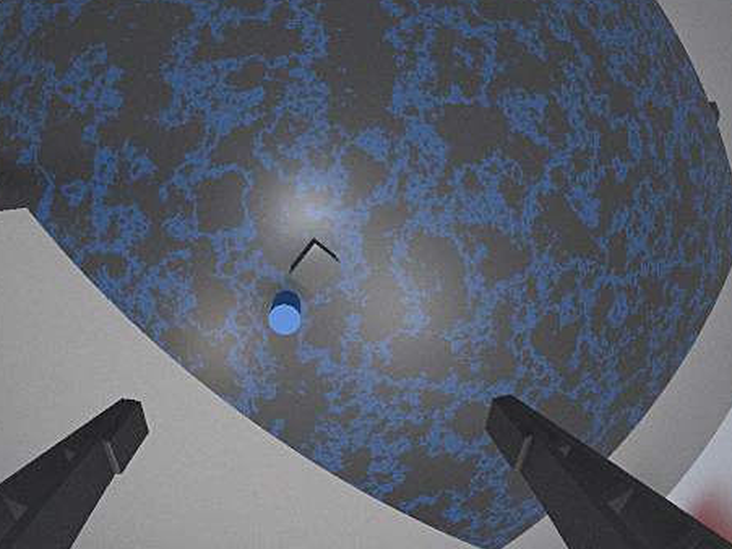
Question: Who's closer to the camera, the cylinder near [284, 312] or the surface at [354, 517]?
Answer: The cylinder near [284, 312].

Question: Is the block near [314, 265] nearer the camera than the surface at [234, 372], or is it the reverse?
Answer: The block near [314, 265].

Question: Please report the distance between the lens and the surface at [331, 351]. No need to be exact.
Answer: 422 millimeters.

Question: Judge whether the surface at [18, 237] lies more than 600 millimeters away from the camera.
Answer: Yes.

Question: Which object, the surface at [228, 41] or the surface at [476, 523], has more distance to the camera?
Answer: The surface at [476, 523].

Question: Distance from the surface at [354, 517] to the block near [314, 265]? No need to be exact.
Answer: 1469 millimeters.

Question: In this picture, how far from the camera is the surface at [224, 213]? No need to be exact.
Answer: 361 millimeters.

